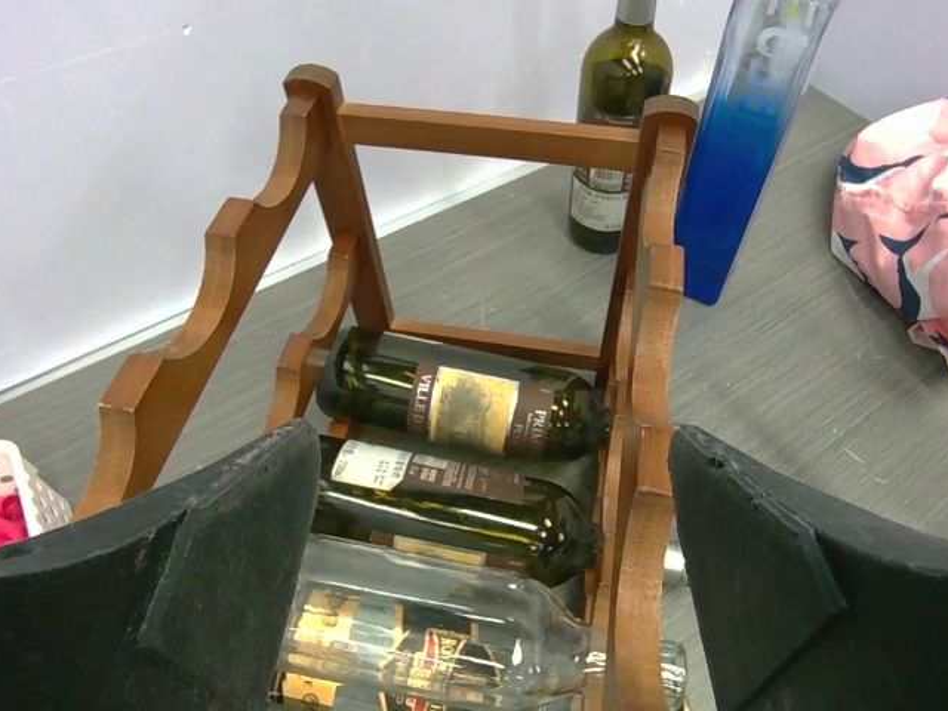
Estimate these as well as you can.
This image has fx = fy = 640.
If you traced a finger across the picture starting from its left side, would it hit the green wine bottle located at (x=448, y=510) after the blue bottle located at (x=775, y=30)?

no

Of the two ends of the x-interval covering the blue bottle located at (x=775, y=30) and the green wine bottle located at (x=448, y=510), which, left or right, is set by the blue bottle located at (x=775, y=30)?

right

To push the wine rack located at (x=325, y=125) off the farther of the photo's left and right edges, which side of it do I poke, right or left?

left

